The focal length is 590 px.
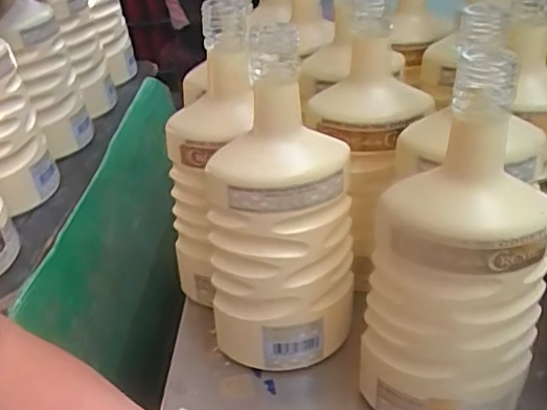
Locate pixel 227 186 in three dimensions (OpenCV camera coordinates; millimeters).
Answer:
(-30, -12, 378)

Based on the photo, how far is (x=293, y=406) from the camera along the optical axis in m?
0.432

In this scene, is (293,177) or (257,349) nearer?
(293,177)

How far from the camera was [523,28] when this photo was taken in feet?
1.379

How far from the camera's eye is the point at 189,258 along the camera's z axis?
0.498 m

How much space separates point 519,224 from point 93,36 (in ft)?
2.101

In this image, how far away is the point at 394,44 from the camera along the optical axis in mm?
559

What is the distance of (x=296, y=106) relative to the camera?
14.78 inches

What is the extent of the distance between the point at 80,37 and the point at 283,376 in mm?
521

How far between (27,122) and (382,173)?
0.382 metres

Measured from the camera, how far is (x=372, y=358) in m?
0.397

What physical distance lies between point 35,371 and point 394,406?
232mm

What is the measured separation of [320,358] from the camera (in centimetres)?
45.7

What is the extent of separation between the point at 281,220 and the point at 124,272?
0.391m

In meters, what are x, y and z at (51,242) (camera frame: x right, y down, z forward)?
(-0.225, 0.038, 0.596)

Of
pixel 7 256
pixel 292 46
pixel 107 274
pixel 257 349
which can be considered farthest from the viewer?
pixel 107 274

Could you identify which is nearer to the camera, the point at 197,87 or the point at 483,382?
the point at 483,382

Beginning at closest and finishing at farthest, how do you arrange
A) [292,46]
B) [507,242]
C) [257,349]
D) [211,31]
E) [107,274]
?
[507,242], [292,46], [211,31], [257,349], [107,274]

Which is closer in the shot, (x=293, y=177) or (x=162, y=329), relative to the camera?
(x=293, y=177)

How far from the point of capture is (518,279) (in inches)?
12.97

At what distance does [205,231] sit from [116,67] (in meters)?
0.487

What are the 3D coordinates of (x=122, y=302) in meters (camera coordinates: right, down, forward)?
(-0.171, 0.111, 0.668)

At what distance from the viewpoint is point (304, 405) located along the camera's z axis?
432 millimetres
